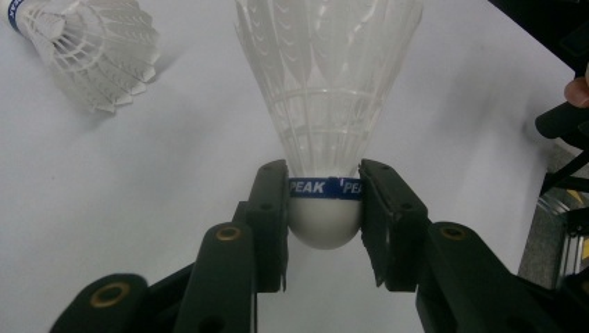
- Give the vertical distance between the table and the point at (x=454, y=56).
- approx. 0.0 centimetres
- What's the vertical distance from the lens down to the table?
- approx. 18.1 centimetres
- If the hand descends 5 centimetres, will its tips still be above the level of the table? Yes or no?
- yes
